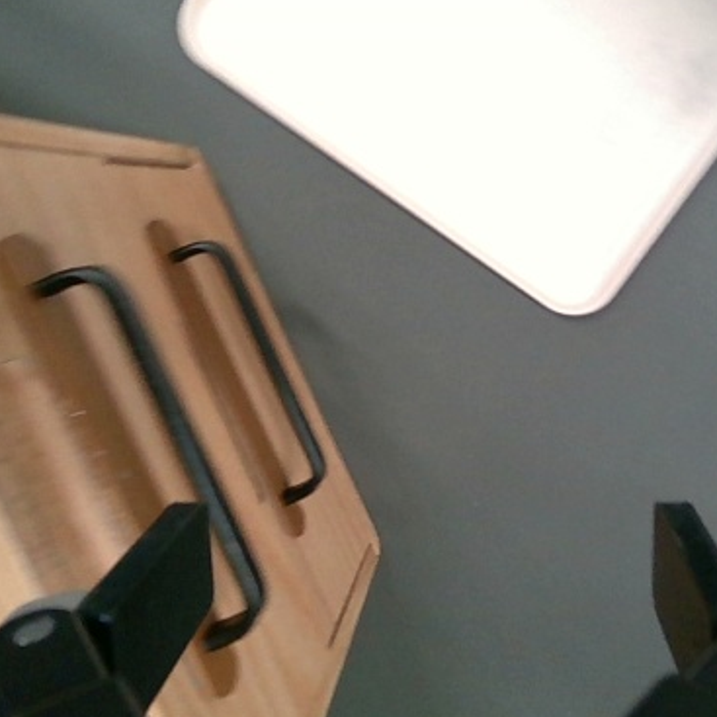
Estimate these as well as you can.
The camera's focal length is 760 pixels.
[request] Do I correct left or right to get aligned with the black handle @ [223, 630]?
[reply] Hmm, left.
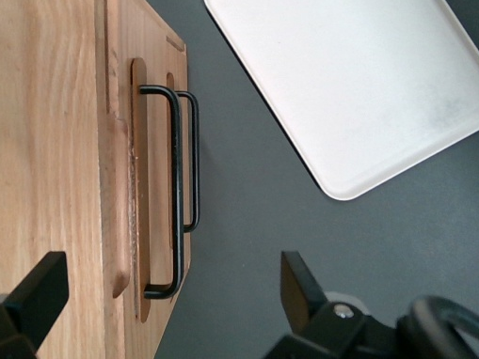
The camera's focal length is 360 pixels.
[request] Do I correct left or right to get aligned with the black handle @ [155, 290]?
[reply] Hmm, left.
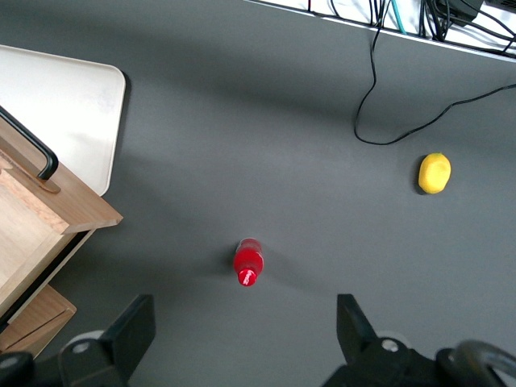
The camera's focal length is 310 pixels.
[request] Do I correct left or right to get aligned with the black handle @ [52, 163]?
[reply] Hmm, left.
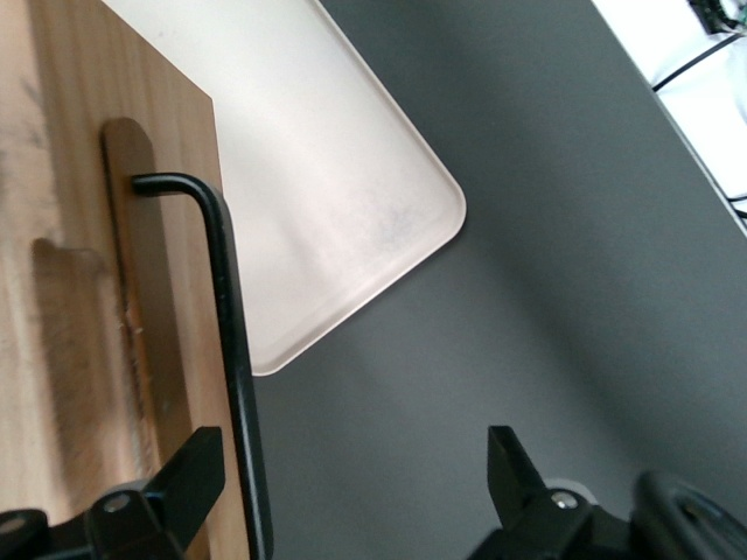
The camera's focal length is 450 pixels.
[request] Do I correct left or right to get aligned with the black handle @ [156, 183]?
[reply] Hmm, left.
